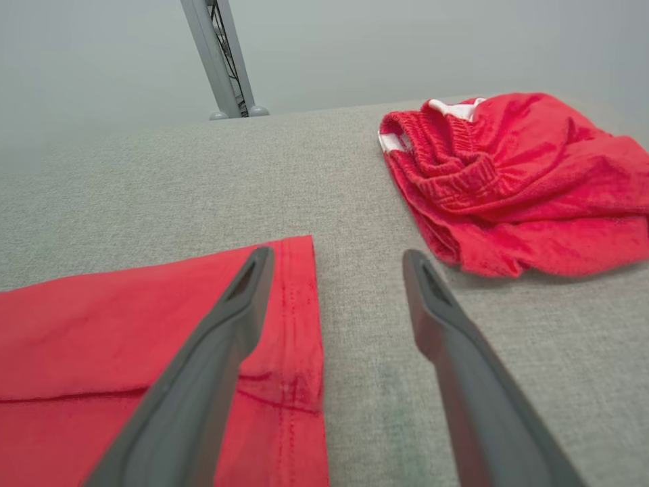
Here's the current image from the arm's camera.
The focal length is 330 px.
viewer distance to pixel [430, 446] - 13 centimetres
nearer item, pixel [403, 336] vs pixel [272, 142] - Pixel [403, 336]
pixel [619, 419] to pixel [272, 142] straight line - 30 centimetres
further back: pixel [619, 419] or pixel [505, 119] - Pixel [505, 119]
pixel [572, 445] depth (from camera) - 12 centimetres
direct distance pixel [367, 332]–pixel [430, 446] - 5 centimetres
point-to-point distance pixel [505, 119]–pixel [403, 336] - 18 centimetres
